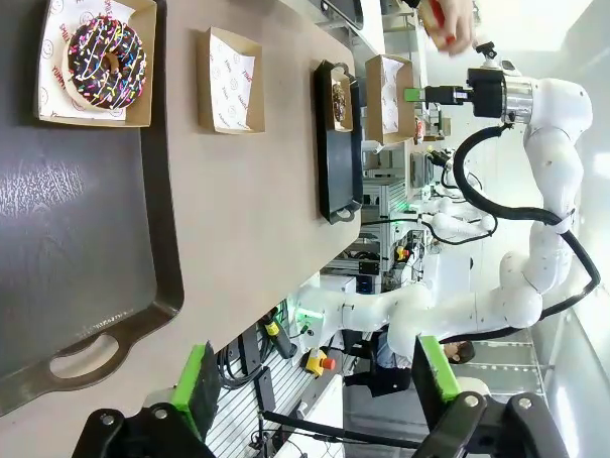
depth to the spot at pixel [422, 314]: 914 mm.
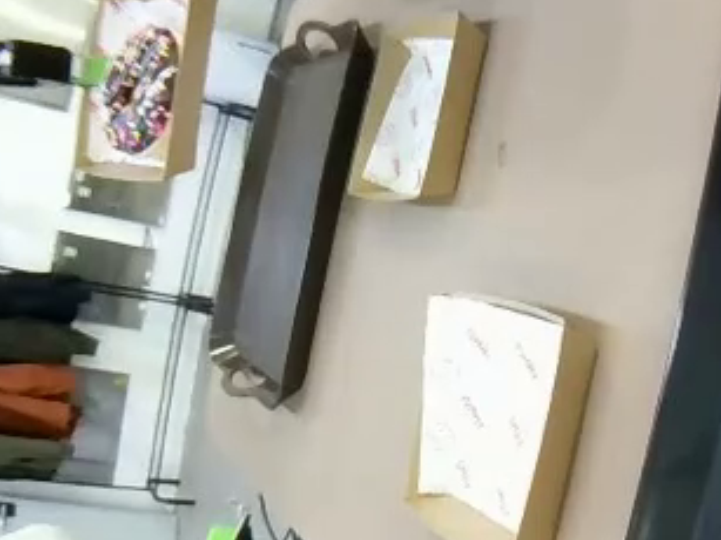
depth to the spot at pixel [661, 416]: 355 mm.
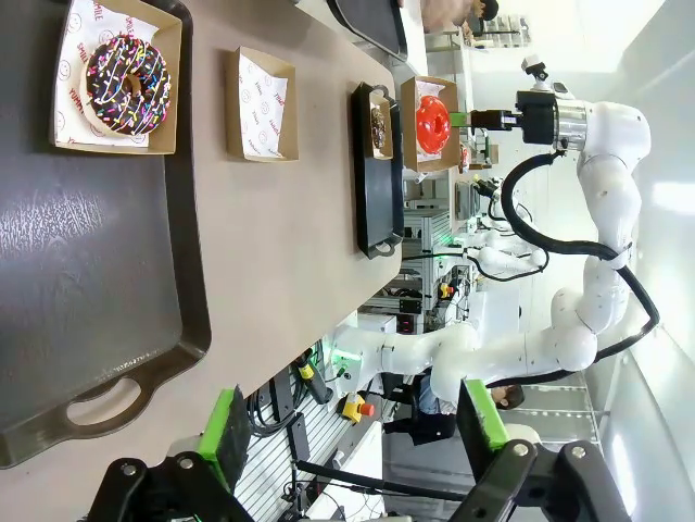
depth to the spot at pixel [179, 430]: 393 mm.
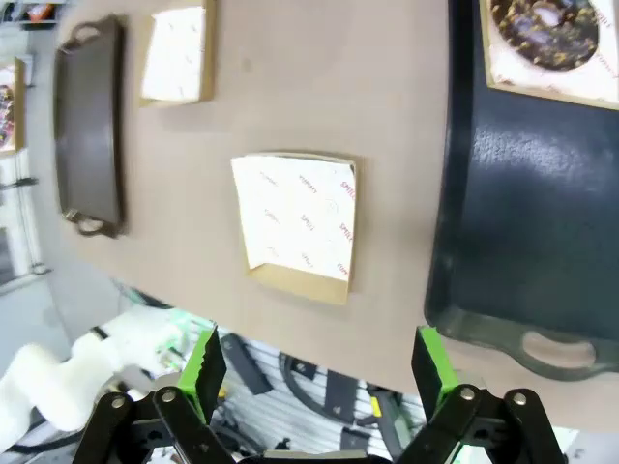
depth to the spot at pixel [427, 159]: 298 mm.
